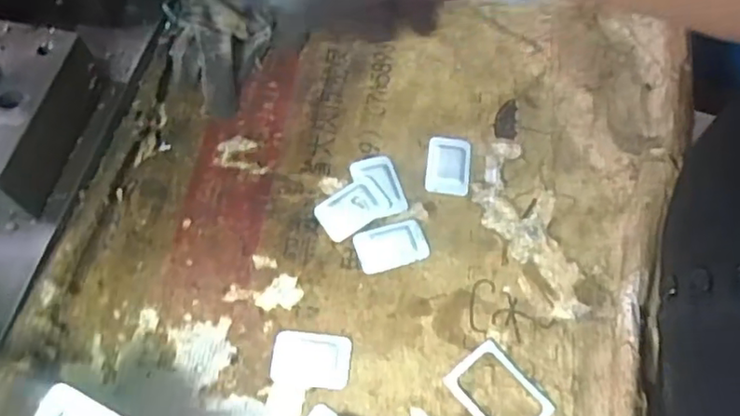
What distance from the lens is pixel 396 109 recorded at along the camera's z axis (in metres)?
0.400

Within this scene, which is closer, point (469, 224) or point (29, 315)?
point (29, 315)

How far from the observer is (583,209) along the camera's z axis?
1.218 feet

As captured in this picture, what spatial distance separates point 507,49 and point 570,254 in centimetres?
15.0

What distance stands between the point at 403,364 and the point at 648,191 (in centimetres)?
16.5

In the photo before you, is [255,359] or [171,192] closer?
[255,359]

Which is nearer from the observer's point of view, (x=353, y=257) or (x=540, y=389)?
(x=540, y=389)

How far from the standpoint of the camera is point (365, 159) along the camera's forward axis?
1.248ft

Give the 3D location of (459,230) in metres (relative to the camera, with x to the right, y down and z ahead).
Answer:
(0.053, 0.013, 0.365)

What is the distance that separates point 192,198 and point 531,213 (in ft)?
0.672

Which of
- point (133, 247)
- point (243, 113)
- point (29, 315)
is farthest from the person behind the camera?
point (243, 113)

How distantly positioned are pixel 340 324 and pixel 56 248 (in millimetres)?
161

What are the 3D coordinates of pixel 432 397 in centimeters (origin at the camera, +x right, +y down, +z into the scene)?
(3.2, 9.8, 31.9)

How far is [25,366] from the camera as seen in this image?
31.3 centimetres

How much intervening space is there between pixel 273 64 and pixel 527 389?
10.02 inches

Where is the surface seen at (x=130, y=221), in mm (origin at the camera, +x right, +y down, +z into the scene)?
(-144, 8, 365)

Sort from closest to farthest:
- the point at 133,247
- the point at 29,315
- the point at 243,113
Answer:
the point at 29,315 < the point at 133,247 < the point at 243,113

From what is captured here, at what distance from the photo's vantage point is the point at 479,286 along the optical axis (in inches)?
13.76

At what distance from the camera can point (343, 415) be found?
31.4 cm

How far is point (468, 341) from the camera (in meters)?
0.334

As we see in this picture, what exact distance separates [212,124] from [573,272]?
0.236m

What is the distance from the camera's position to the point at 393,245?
0.356m

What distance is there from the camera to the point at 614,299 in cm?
34.6
